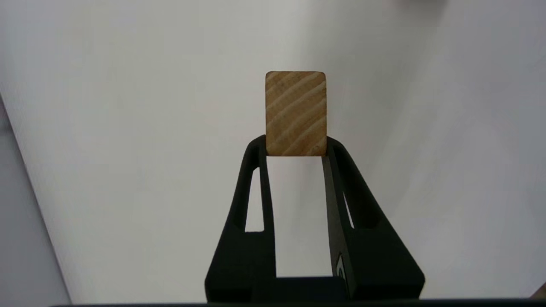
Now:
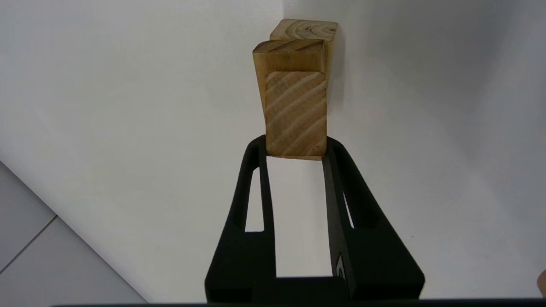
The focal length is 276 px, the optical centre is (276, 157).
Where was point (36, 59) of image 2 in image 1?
out of view
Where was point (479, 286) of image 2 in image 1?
[502, 242]
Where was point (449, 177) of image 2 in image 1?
[519, 86]
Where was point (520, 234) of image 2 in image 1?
out of view
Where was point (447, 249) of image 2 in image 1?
[488, 186]
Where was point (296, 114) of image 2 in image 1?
moved
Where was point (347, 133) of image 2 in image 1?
[442, 21]
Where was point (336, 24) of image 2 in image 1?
out of view
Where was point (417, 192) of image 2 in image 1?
[483, 104]
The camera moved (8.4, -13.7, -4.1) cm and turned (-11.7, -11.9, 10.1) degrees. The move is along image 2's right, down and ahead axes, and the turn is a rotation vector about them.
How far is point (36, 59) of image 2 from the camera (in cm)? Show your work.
Same point in image 1: out of view, so can't triangulate
Estimated depth ≈ 20.4 cm
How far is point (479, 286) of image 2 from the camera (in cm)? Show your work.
Same point in image 1: (502, 242)
Lens distortion: small
Without the rotation = (502, 242) rotated by (11.7, 11.9, -10.1) degrees = (619, 142)
Parallax in y = 142 - 286 = -144 px
Pixels from centre = 142 - 157 = -15 px
Depth = (focal length * move down - pixels from centre * move ahead) / parallax = (276 * (-13.7) - (-15) * (-4.1)) / (-144) = (-3781.2 - 61.5) / (-144) = -3842.7 / (-144) = 26.7 cm
